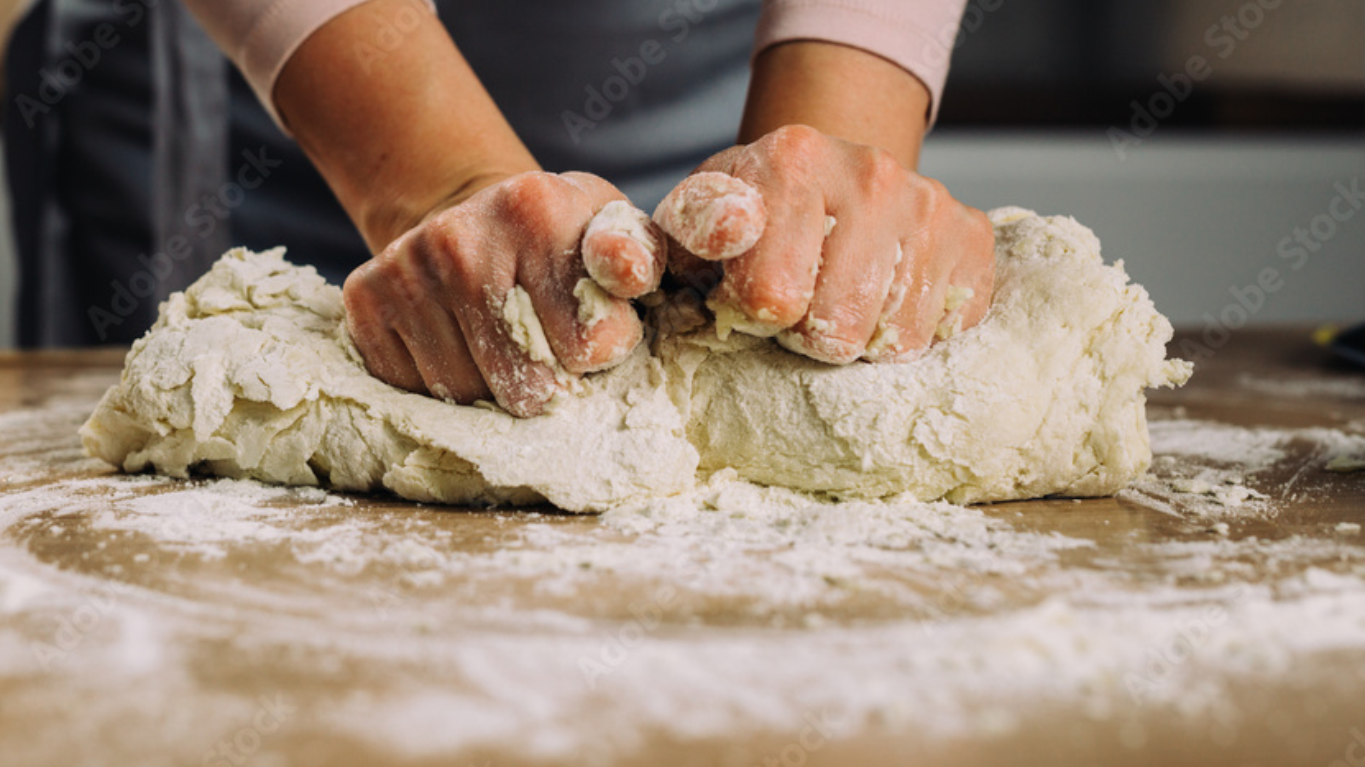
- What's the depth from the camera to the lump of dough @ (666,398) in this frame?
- The camera is 53.6 centimeters from the lump of dough @ (666,398).
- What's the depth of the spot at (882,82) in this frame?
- The camera is 59.5 centimeters from the spot at (882,82).
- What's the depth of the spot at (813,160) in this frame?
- The camera is 50.7 centimeters from the spot at (813,160).
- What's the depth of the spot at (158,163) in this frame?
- The camera is 80.1 centimeters from the spot at (158,163).
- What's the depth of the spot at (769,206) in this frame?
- The camera is 50.2 centimeters from the spot at (769,206).
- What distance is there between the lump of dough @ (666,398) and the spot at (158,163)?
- It's about 34.7 centimeters.
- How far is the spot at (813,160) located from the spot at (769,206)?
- Close to 1.9 centimeters.
